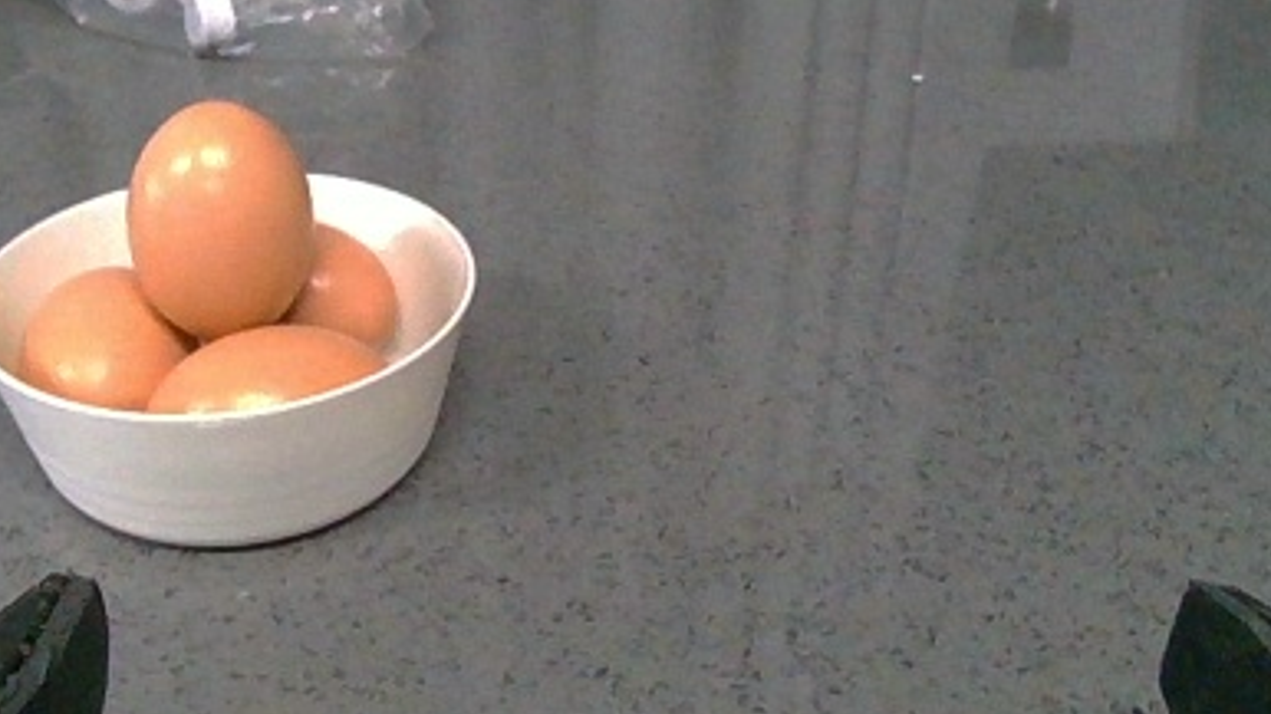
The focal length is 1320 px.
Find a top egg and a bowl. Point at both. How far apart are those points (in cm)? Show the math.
Top egg: pixel (218, 195), depth ≈ 28.7 cm
Bowl: pixel (284, 472), depth ≈ 27.6 cm
Offset across the image ≈ 6.1 cm
Depth offset = 28.7 - 27.6 = 1.1 cm
Total distance = √(offset across the image² + depth offset²) = √(6.1² + 1.1²) = 6.2 cm
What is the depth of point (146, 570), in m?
0.289
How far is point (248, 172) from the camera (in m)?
0.290
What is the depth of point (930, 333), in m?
0.381
